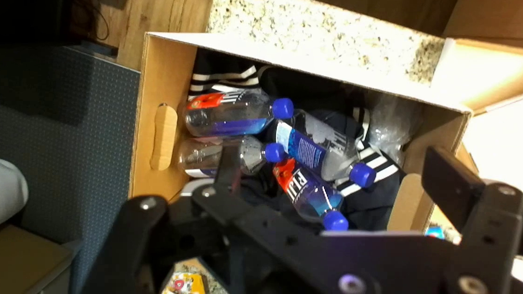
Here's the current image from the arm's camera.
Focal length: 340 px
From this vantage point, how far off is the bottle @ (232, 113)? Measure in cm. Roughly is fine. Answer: 52 centimetres.
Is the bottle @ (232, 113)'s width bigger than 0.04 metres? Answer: Yes.
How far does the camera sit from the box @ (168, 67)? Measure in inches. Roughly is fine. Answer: 19 inches.
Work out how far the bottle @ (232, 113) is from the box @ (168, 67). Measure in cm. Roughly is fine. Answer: 11 centimetres.
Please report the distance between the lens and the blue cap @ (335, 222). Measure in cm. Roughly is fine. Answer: 46 centimetres.
